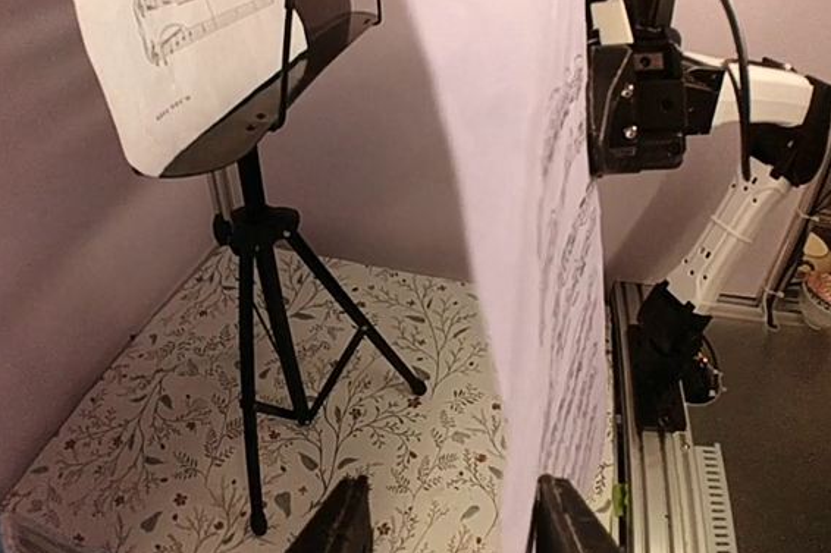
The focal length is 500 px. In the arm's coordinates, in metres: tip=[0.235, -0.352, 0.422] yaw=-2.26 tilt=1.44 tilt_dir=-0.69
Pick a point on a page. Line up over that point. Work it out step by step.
Page: at (181, 15)
Where the gripper would land: below the image
Gap right in the image ~ -0.118 m
Gap up in the image ~ 0.146 m
Image right, in the arm's axes = (cos(yaw), sin(yaw)) = (cos(-2.26), sin(-2.26)) = (-0.636, -0.772)
Image up, in the arm's axes = (-sin(yaw), cos(yaw)) = (0.772, -0.636)
Move = gap right * image right + gap up * image up = -0.118 * (-0.636, -0.772) + 0.146 * (0.772, -0.636) = (0.188, -0.002) m
Target = tip + move = (0.235, -0.352) + (0.188, -0.002) = (0.423, -0.354) m
Length of the move = sqrt(0.188**2 + (-0.002)**2) = 0.188 m
Lined up before the move (within 0.02 m)? 0.188 >= 0.02, so no
